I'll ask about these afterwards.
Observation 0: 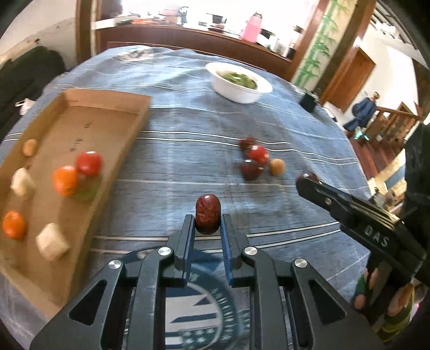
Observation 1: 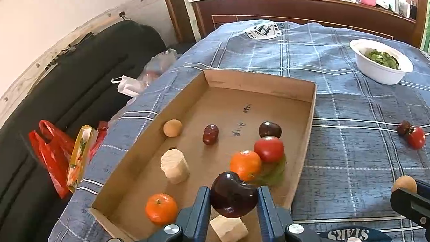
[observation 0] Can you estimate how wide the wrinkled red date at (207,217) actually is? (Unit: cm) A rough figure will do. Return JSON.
{"estimate_cm": 2}
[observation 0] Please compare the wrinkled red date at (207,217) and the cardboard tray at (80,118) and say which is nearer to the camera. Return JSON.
{"estimate": "wrinkled red date"}
